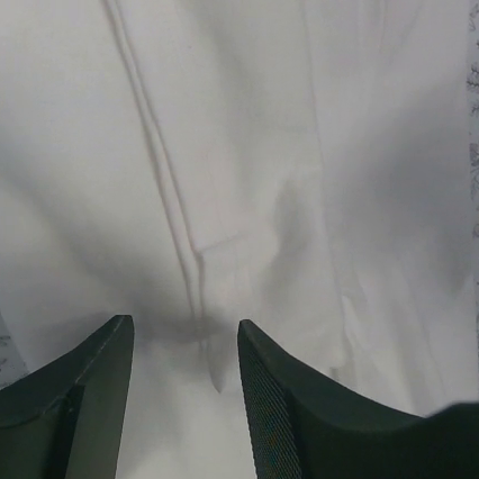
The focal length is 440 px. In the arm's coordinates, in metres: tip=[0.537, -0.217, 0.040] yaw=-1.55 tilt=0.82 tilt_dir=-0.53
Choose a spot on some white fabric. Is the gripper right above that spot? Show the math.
White fabric: pixel (120, 154)
Spot straight below the gripper: (161, 315)
Error right in the picture ≈ -0.017 m
Error up in the picture ≈ 0.057 m
Picture right, in the arm's axes = (cos(yaw), sin(yaw)) = (cos(-1.55), sin(-1.55)) = (0.021, -1.000)
Picture up, in the arm's axes = (-sin(yaw), cos(yaw)) = (1.000, 0.021)
Move = error right × picture right + error up × picture up = -0.017 × (0.021, -1.000) + 0.057 × (1.000, 0.021) = (0.057, 0.018) m
Target = tip + move = (0.537, -0.217) + (0.057, 0.018) = (0.594, -0.199) m
Length of the move = √(0.057² + 0.018²) = 0.060 m
Lined up (within 0.02 m)? 0.060 ≥ 0.02, so no
